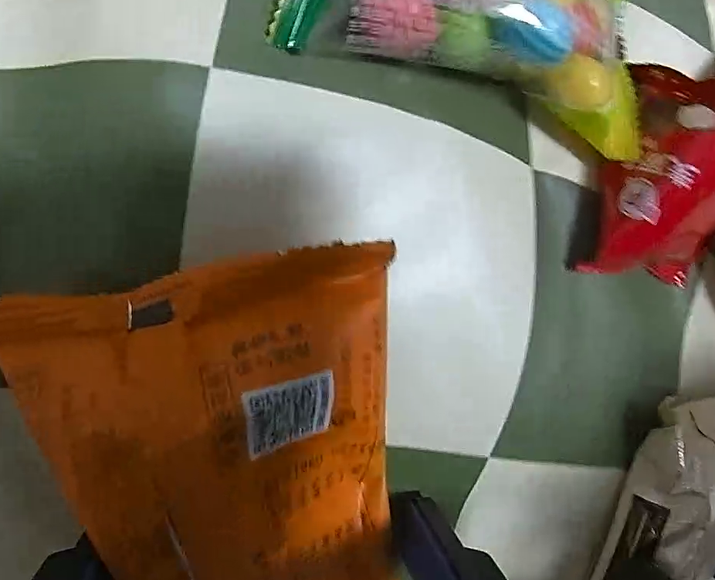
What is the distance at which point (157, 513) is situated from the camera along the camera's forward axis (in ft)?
0.248

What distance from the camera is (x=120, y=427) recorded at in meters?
0.074

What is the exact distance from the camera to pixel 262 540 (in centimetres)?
8.3

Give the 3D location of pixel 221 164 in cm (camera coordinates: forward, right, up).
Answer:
(11.2, -3.2, 3.2)

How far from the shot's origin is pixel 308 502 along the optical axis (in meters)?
0.086

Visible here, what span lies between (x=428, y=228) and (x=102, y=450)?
9.3 cm

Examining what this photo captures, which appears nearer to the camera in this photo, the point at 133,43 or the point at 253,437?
the point at 253,437

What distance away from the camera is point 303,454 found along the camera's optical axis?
0.085 meters

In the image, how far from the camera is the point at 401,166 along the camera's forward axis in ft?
0.406

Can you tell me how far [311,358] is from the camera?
0.279ft

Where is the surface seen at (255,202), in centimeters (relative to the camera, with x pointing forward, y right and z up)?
(11.4, -2.4, 2.2)

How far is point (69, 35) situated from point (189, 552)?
13.8cm

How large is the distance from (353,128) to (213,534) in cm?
10.3

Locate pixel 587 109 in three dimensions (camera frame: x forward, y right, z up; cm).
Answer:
(12.9, 7.4, 5.8)

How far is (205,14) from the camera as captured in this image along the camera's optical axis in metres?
0.114

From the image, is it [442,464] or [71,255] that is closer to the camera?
[71,255]

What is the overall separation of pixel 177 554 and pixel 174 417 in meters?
0.029

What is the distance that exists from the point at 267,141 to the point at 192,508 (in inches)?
3.45

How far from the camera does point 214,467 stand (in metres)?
0.080

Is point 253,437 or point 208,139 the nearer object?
point 253,437

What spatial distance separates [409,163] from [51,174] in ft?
0.301
